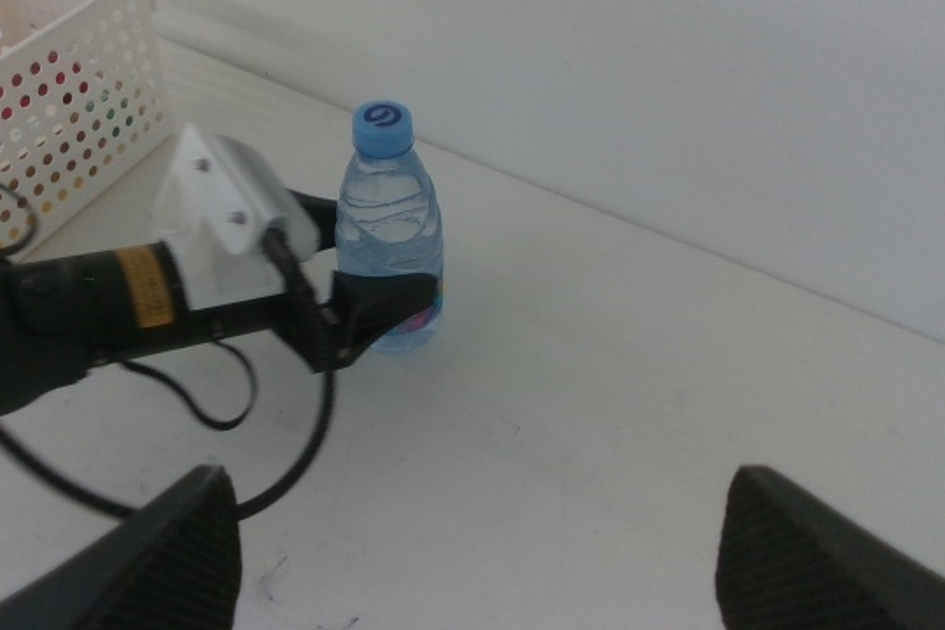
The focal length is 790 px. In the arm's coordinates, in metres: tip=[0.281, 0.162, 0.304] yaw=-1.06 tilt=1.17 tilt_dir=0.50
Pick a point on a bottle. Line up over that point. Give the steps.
Bottle: pixel (387, 221)
Where the gripper would land: below the image
Gap right in the image ≈ -0.031 m
Gap up in the image ≈ 0.288 m
Image right, in the arm's axes = (cos(yaw), sin(yaw)) = (cos(-1.06), sin(-1.06)) = (0.489, -0.872)
Image up, in the arm's axes = (-sin(yaw), cos(yaw)) = (0.872, 0.489)
Move = gap right · image right + gap up · image up = -0.031 · (0.489, -0.872) + 0.288 · (0.872, 0.489) = (0.236, 0.168) m
Goal = tip + move = (0.281, 0.162) + (0.236, 0.168) = (0.517, 0.330) m
Length of the move = √(0.236² + 0.168²) = 0.290 m
Lined up before moving (within 0.02 m)? 0.290 ≥ 0.02, so no
